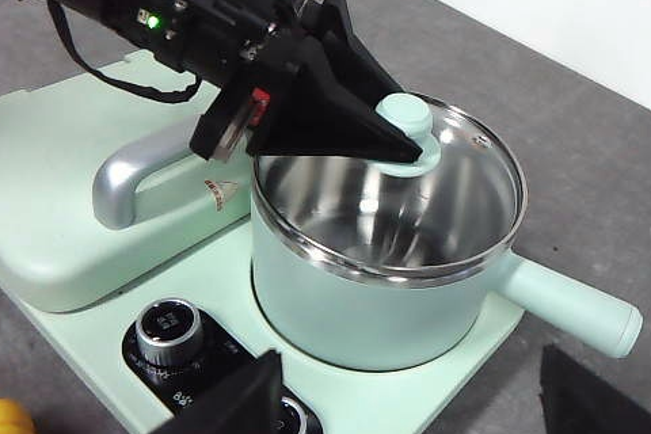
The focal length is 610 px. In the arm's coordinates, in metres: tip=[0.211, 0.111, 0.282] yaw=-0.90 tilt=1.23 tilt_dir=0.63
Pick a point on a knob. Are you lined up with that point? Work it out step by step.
Knob: pixel (407, 117)
Spot straight below the gripper: below the image
Gap right in the image ≈ 0.007 m
Gap up in the image ≈ 0.208 m
Image right, in the arm's axes = (cos(yaw), sin(yaw)) = (cos(-0.90), sin(-0.90)) = (0.622, -0.783)
Image up, in the arm's axes = (-sin(yaw), cos(yaw)) = (0.783, 0.622)
Move = gap right × image right + gap up × image up = 0.007 × (0.622, -0.783) + 0.208 × (0.783, 0.622) = (0.167, 0.124) m
Goal = tip + move = (0.211, 0.111) + (0.167, 0.124) = (0.378, 0.235) m
Length of the move = √(0.167² + 0.124²) = 0.208 m
Lined up (within 0.02 m)? 0.208 ≥ 0.02, so no
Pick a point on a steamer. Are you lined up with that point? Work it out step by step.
Steamer: pixel (361, 292)
Spot straight below the gripper: below the image
Gap right in the image ≈ -0.008 m
Gap up in the image ≈ 0.131 m
Image right, in the arm's axes = (cos(yaw), sin(yaw)) = (cos(-0.90), sin(-0.90)) = (0.622, -0.783)
Image up, in the arm's axes = (-sin(yaw), cos(yaw)) = (0.783, 0.622)
Move = gap right × image right + gap up × image up = -0.008 × (0.622, -0.783) + 0.131 × (0.783, 0.622) = (0.098, 0.088) m
Goal = tip + move = (0.211, 0.111) + (0.098, 0.088) = (0.309, 0.199) m
Length of the move = √(0.098² + 0.088²) = 0.132 m
Lined up (within 0.02 m)? 0.132 ≥ 0.02, so no
